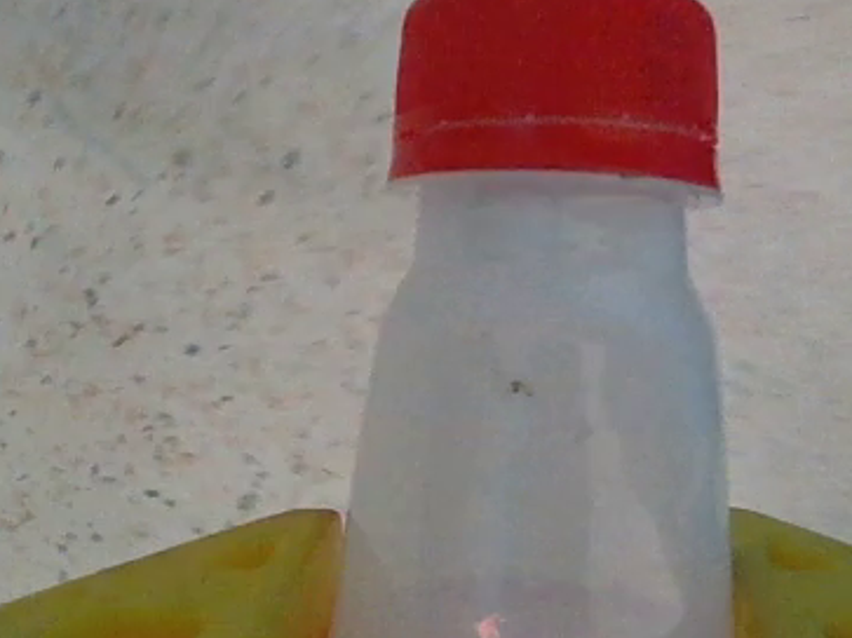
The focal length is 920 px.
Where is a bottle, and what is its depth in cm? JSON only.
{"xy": [533, 636], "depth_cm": 6.6}
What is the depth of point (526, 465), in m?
0.069
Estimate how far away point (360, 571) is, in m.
0.074
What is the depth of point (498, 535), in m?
0.068
